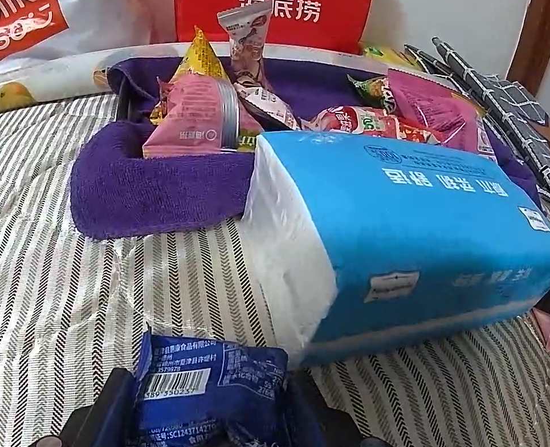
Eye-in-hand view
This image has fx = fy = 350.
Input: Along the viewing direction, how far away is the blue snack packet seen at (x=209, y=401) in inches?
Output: About 3.6 in.
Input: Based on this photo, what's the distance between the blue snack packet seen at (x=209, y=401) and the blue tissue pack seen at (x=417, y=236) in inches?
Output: Just about 3.2 in.
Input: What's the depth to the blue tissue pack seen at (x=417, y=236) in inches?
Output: The blue tissue pack seen at (x=417, y=236) sits about 4.2 in away.
